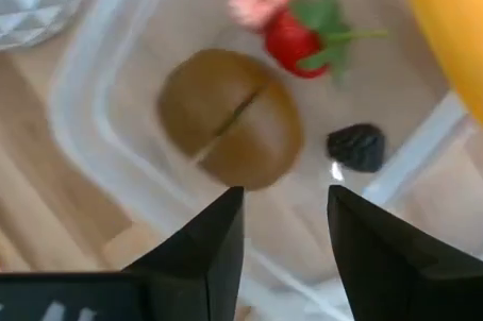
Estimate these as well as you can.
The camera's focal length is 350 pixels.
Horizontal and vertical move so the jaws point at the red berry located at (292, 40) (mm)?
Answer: right: 3 / up: 45
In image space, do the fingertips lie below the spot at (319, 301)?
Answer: no
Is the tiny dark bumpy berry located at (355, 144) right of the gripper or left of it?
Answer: right
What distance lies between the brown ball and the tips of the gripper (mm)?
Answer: 44
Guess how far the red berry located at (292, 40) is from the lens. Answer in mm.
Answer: 139
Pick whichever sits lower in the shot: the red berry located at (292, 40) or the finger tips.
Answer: the finger tips
